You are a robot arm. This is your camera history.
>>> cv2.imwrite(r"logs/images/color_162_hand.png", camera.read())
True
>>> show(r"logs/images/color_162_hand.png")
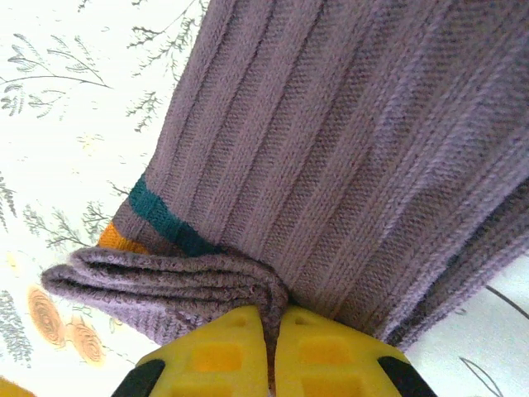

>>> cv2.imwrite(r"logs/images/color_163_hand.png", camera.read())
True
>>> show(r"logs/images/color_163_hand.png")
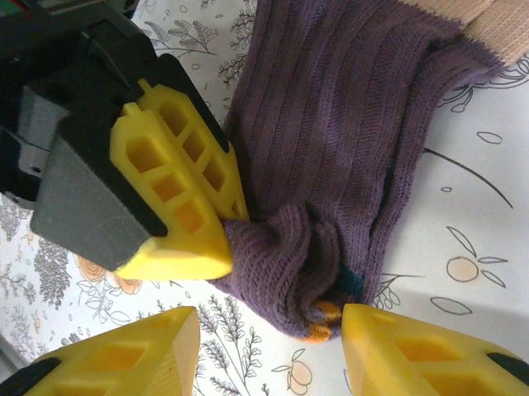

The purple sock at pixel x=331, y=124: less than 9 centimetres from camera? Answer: no
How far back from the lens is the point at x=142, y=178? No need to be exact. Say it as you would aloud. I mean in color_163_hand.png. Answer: nine centimetres
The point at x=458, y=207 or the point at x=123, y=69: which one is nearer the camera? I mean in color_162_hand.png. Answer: the point at x=458, y=207
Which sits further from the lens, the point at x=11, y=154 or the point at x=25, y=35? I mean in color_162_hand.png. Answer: the point at x=11, y=154
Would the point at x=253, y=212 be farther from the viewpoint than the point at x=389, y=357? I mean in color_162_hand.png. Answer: yes
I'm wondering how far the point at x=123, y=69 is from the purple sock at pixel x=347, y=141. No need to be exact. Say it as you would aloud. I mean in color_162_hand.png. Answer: eight centimetres
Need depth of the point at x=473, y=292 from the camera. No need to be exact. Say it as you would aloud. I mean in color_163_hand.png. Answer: ten centimetres
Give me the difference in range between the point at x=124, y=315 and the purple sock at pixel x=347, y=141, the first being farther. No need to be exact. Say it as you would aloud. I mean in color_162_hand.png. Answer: four centimetres
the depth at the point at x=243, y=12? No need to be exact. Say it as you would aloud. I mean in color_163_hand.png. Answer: fifteen centimetres
